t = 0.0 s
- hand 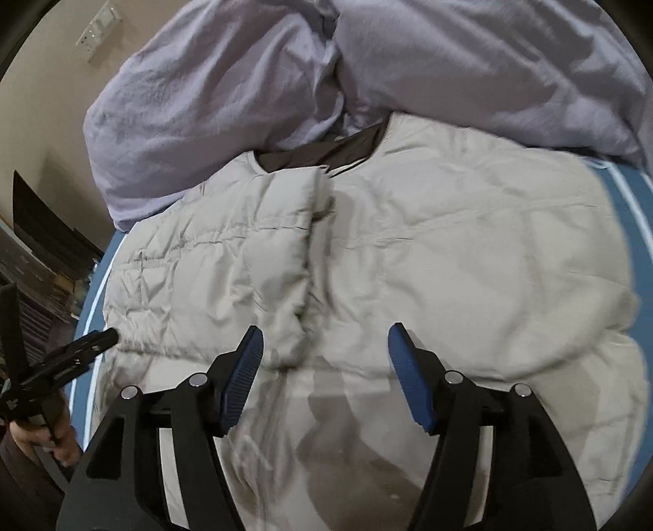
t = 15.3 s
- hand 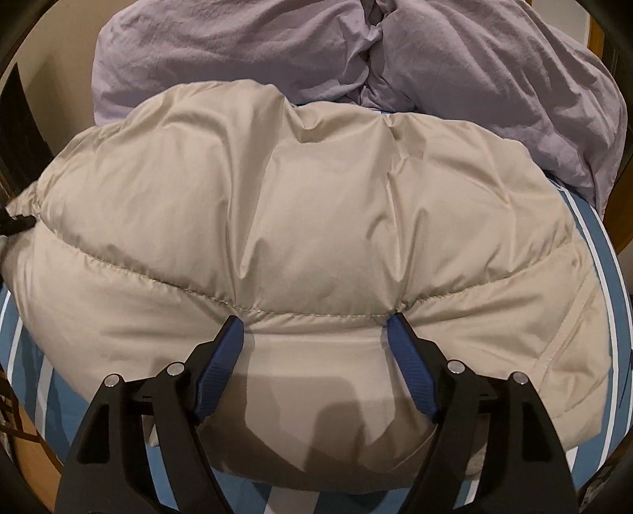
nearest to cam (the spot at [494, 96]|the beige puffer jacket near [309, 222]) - The beige puffer jacket near [309, 222]
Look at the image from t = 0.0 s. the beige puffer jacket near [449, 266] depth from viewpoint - 5.0 inches
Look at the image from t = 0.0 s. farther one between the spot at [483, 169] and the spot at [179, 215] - The spot at [179, 215]
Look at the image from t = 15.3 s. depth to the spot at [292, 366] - 4.0 inches
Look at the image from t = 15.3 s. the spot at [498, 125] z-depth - 9.5 inches
